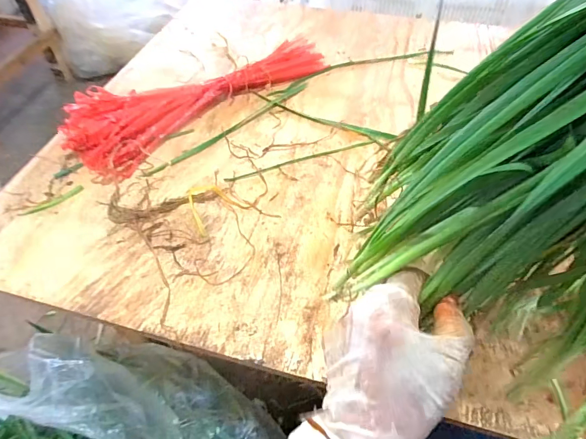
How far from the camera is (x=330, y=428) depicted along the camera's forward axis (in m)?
0.212

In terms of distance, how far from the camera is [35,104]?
4.386 feet

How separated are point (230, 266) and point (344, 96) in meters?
0.287

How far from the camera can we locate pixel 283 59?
1.809 feet

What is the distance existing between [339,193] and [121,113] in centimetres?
26.3

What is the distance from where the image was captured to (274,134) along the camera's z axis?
0.482 meters

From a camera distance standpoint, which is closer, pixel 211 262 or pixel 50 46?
pixel 211 262

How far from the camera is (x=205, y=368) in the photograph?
417mm

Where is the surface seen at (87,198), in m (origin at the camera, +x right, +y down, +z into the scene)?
(-0.216, -0.023, 0.422)

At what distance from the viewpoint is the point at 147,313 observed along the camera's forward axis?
0.343 m

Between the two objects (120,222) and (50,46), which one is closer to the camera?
(120,222)

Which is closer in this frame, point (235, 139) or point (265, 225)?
point (265, 225)

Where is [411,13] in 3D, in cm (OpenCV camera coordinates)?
(31.7, -55.0, 106.9)

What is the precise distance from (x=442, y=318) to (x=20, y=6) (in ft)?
4.877

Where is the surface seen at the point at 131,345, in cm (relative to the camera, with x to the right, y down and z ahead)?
(-17.5, 13.7, 43.4)

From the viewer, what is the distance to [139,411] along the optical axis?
34.4cm

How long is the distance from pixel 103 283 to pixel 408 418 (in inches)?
11.14

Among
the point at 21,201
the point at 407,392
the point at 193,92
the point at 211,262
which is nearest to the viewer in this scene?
the point at 407,392

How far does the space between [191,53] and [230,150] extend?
22.7cm

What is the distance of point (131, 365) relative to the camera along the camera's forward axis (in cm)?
41.0

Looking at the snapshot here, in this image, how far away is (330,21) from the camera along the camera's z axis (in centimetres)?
64.7

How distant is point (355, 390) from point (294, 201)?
235 millimetres

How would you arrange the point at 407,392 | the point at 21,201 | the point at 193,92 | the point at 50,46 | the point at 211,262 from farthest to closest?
the point at 50,46, the point at 193,92, the point at 21,201, the point at 211,262, the point at 407,392
